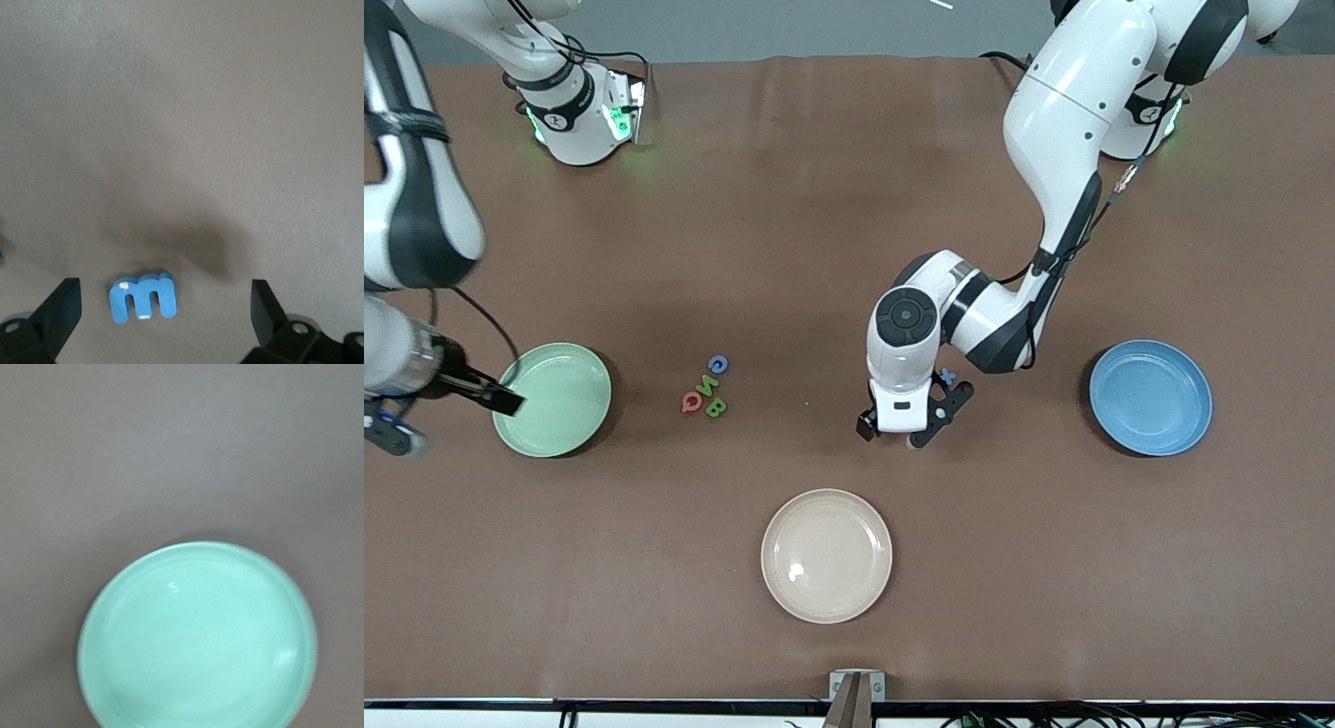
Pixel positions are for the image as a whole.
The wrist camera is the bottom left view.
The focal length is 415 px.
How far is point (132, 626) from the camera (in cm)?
35.7
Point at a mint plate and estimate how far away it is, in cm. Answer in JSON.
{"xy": [199, 653], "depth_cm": 36.7}
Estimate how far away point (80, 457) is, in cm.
33.1
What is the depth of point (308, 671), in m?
0.353
